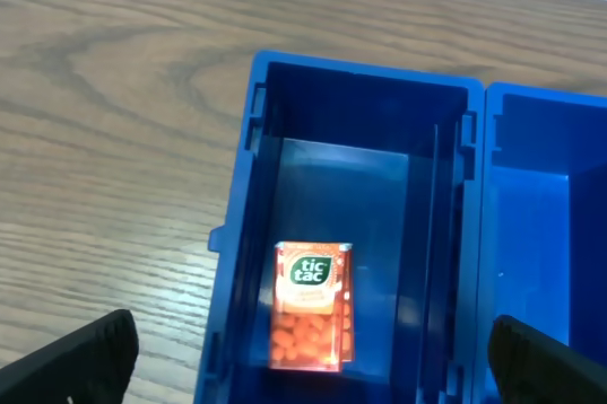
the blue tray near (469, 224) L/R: right
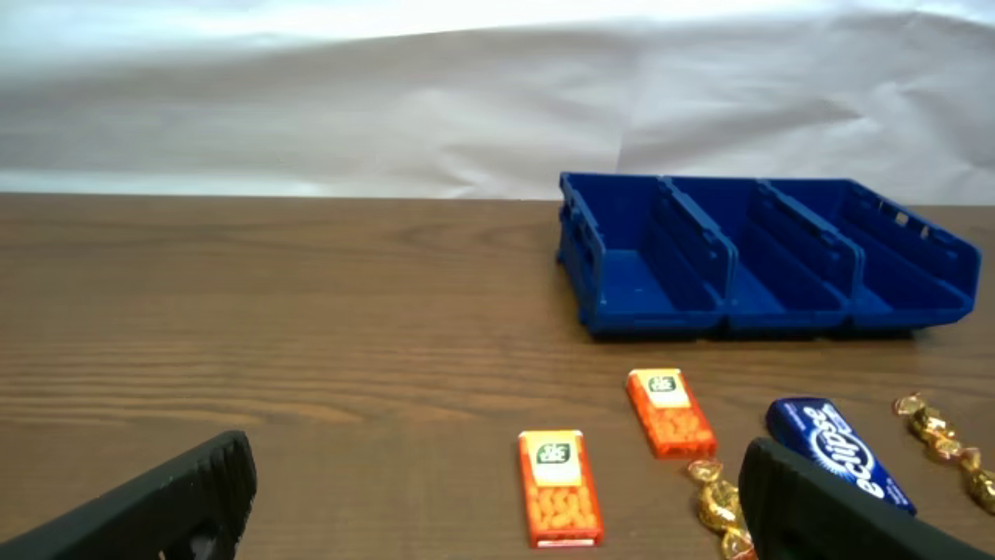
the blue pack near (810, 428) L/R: right
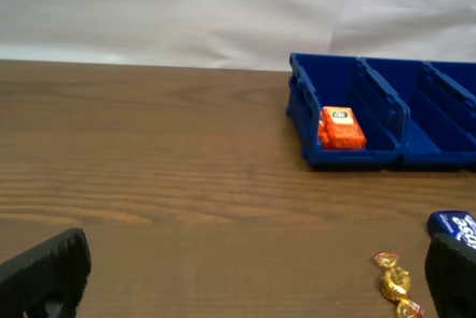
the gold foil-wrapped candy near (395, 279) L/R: right
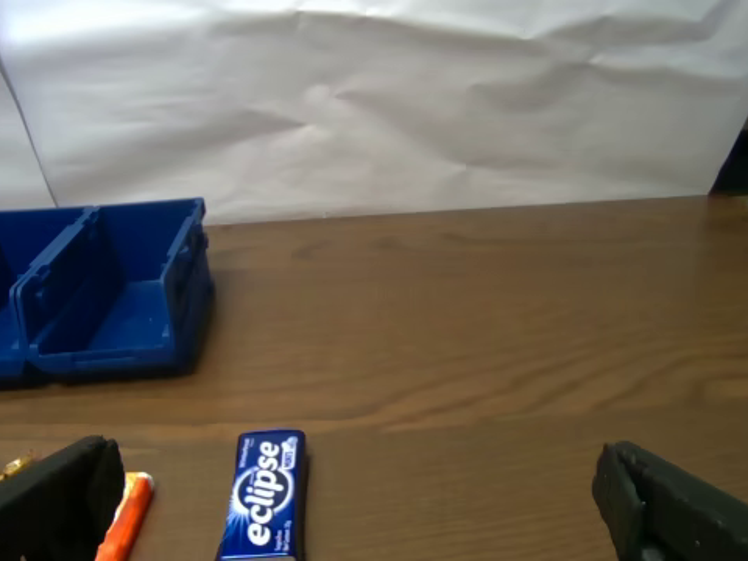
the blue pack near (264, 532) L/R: left
